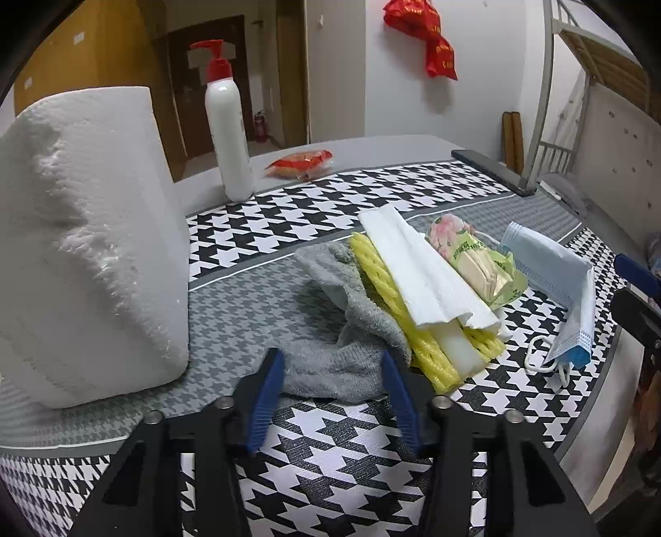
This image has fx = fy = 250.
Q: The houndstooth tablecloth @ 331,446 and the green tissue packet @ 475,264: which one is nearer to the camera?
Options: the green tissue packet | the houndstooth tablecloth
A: the houndstooth tablecloth
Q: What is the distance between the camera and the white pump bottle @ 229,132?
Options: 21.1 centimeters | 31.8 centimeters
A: 21.1 centimeters
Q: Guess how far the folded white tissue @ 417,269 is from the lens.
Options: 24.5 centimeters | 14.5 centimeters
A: 14.5 centimeters
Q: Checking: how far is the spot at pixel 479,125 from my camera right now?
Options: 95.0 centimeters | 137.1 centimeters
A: 137.1 centimeters
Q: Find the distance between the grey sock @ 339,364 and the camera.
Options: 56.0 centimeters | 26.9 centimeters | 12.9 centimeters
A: 12.9 centimeters
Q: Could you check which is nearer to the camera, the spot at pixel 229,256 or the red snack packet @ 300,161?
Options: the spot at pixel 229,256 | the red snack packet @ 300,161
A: the spot at pixel 229,256
